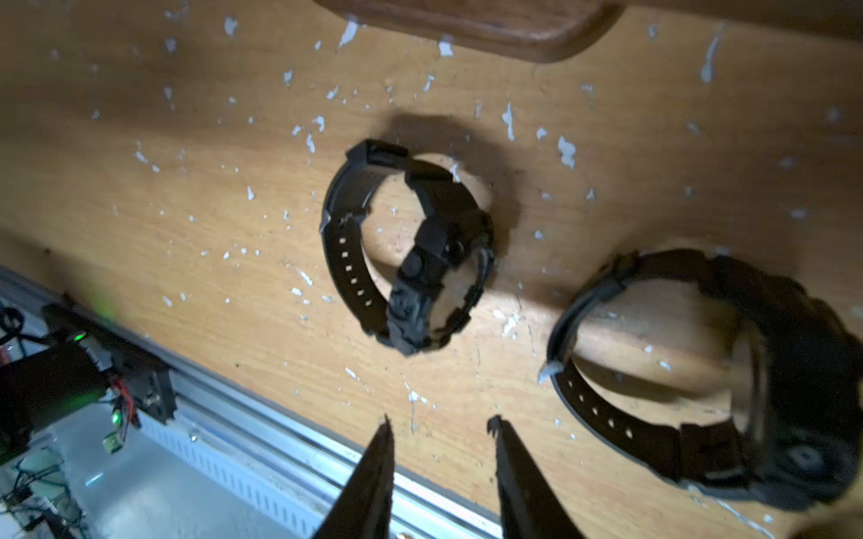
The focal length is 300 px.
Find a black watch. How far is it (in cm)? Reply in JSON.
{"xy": [415, 322], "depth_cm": 10.1}
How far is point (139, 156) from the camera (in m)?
0.21
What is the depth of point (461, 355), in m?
0.16
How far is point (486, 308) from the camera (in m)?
0.14
